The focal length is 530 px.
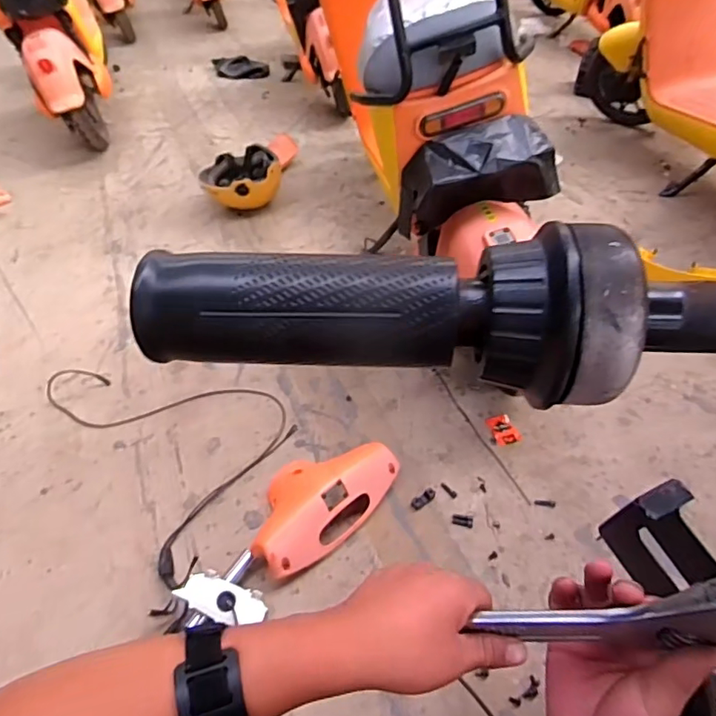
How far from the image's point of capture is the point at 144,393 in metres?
1.191

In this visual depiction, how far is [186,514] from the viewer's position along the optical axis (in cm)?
97.4

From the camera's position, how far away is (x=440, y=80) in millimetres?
888

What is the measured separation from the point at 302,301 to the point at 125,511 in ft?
3.156

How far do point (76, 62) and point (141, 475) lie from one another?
1693mm

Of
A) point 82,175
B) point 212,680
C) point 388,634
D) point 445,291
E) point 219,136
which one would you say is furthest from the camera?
point 219,136

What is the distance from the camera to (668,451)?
116.6 centimetres

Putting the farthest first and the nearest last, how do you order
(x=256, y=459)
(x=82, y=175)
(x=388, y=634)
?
(x=82, y=175), (x=256, y=459), (x=388, y=634)

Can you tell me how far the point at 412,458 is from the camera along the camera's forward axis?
1092 millimetres

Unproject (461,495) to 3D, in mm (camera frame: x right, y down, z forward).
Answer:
(199, 265, 1029)

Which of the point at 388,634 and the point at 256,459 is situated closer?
the point at 388,634

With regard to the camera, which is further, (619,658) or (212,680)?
(619,658)

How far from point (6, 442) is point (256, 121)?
182.2 cm

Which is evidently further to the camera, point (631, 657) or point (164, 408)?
point (164, 408)

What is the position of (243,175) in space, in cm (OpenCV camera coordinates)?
(-37.9, -60.5, 177.0)

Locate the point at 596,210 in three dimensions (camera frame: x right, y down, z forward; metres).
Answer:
(0.830, -0.513, 1.861)

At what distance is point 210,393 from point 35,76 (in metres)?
1.431

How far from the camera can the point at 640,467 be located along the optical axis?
1123mm

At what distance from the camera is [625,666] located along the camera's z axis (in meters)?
0.365

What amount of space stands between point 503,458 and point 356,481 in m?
0.340

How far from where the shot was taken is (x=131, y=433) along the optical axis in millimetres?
1112

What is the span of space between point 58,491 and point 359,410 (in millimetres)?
607

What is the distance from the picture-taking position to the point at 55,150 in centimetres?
217.3
